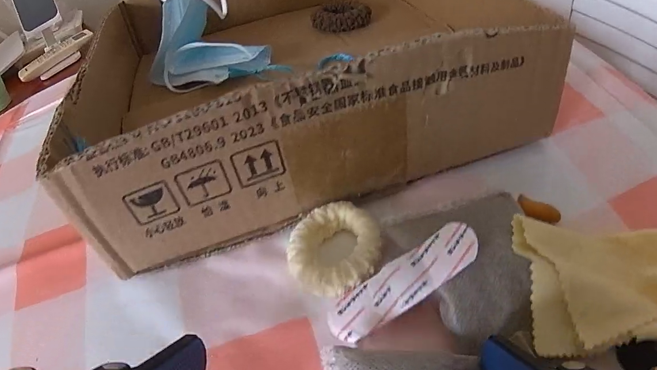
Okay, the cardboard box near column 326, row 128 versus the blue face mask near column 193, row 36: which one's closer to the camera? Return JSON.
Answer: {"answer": "cardboard box"}
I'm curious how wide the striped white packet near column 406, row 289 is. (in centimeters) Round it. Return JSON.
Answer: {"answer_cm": 2}
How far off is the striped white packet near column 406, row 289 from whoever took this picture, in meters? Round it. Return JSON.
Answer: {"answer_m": 0.16}
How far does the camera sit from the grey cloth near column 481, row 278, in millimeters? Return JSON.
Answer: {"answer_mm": 164}
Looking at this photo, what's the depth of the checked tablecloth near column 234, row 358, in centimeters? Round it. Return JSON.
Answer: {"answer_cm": 17}
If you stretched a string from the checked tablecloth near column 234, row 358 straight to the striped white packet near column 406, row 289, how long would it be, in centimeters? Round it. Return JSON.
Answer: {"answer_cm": 8}
